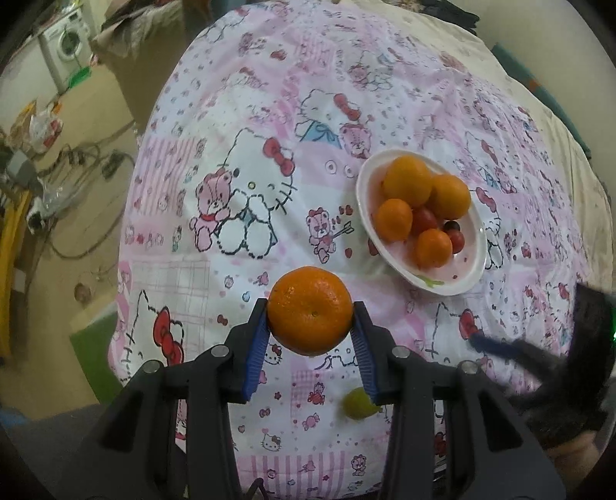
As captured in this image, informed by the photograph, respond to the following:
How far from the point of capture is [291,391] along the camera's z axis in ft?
0.54

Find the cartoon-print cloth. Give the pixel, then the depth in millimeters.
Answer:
(239,115), 234 millimeters

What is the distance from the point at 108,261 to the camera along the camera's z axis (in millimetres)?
612

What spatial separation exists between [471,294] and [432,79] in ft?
1.50

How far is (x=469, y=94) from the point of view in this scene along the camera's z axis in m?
0.39

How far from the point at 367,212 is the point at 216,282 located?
0.515 feet

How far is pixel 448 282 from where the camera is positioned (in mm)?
228

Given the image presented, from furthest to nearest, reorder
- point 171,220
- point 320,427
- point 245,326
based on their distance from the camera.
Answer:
point 171,220
point 320,427
point 245,326

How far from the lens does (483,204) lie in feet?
0.95

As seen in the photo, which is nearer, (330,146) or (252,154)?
(252,154)

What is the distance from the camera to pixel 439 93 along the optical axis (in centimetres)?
36.5

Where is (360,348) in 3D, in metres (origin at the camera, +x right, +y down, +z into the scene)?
(0.022, 0.043, 0.091)

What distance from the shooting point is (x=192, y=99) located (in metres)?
0.25

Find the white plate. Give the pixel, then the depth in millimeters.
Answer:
(468,283), 223 millimeters

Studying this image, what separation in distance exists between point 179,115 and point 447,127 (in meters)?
0.45

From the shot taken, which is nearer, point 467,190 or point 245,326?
point 245,326

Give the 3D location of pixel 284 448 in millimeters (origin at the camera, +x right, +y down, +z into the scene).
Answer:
(-21, 168, 144)

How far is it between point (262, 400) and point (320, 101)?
36.0 centimetres

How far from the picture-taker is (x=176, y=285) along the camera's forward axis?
18.2 centimetres

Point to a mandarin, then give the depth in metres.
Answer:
(310, 310), 0.100 metres
